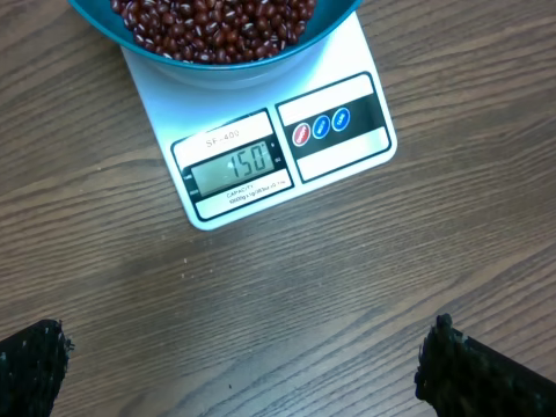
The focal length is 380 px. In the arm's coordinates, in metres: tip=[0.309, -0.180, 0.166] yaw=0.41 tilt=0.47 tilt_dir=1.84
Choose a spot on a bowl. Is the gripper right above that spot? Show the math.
Bowl: pixel (225, 67)
Going straight down, the gripper lands at: (231, 259)
Error right in the picture ≈ -0.006 m
Error up in the picture ≈ 0.099 m
Picture right, in the arm's axes = (cos(yaw), sin(yaw)) = (cos(0.41), sin(0.41)) = (0.917, 0.399)
Picture up, in the arm's axes = (-sin(yaw), cos(yaw)) = (-0.399, 0.917)
Move = error right * picture right + error up * picture up = -0.006 * (0.917, 0.399) + 0.099 * (-0.399, 0.917) = (-0.045, 0.088) m
New position = tip + move = (0.309, -0.180) + (-0.045, 0.088) = (0.264, -0.092) m
Length of the move = sqrt((-0.045)^2 + 0.088^2) = 0.099 m
Lined up (within 0.02 m)? 0.099 >= 0.02, so no
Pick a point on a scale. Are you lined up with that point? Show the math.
Scale: pixel (168, 107)
Going straight down, the gripper lands at: (231, 259)
Error right in the picture ≈ -0.042 m
Error up in the picture ≈ 0.100 m
Picture right, in the arm's axes = (cos(yaw), sin(yaw)) = (cos(0.41), sin(0.41)) = (0.917, 0.399)
Picture up, in the arm's axes = (-sin(yaw), cos(yaw)) = (-0.399, 0.917)
Move = error right * picture right + error up * picture up = -0.042 * (0.917, 0.399) + 0.100 * (-0.399, 0.917) = (-0.078, 0.075) m
New position = tip + move = (0.309, -0.180) + (-0.078, 0.075) = (0.231, -0.105) m
Length of the move = sqrt((-0.078)^2 + 0.075^2) = 0.108 m
Lined up (within 0.02 m)? 0.108 >= 0.02, so no
